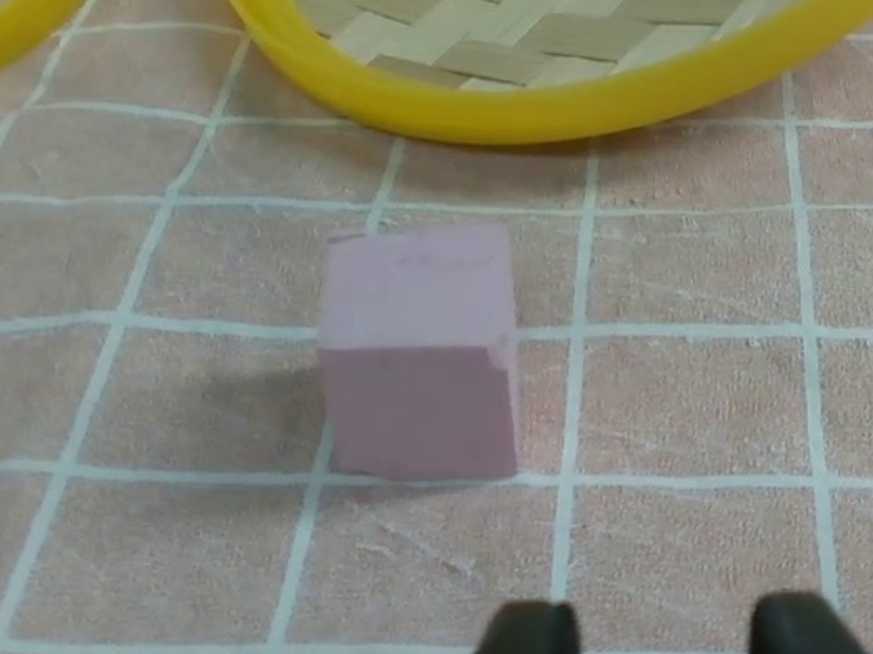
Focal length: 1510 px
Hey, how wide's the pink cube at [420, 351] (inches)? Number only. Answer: 1.4
